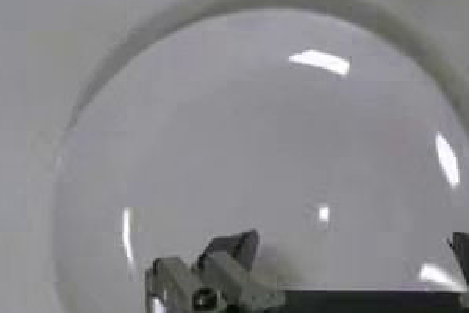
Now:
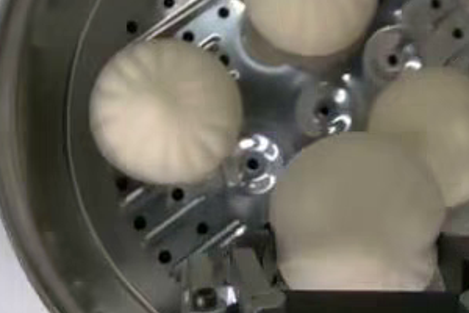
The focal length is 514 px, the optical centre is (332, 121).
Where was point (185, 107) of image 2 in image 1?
out of view
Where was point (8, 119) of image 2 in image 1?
out of view
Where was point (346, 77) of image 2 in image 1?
out of view
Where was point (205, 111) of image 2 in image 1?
out of view
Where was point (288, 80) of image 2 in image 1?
out of view
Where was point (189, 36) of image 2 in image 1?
out of view
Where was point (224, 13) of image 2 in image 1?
out of view
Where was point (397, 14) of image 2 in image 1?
out of view
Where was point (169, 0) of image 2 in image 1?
out of view
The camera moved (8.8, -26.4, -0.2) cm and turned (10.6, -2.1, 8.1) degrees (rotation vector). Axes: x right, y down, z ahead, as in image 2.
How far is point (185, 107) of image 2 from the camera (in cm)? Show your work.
In image 1: out of view, so can't triangulate
Depth by eye ≈ 24.3 cm
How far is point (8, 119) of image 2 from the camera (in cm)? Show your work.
In image 1: out of view, so can't triangulate
Depth by eye ≈ 21.7 cm
